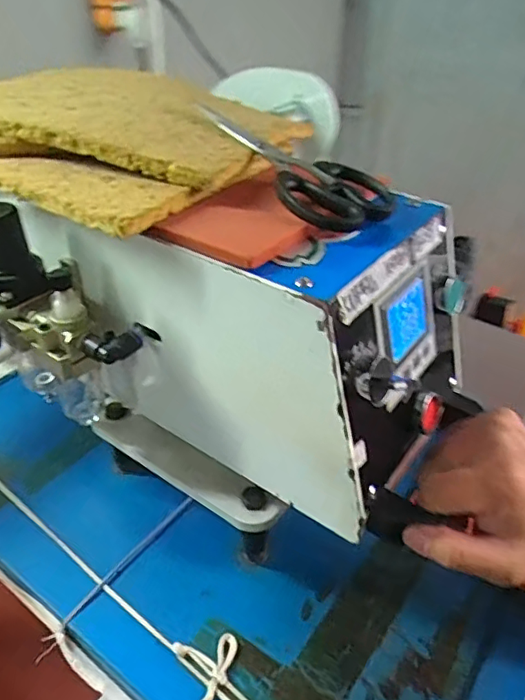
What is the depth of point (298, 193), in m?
0.361
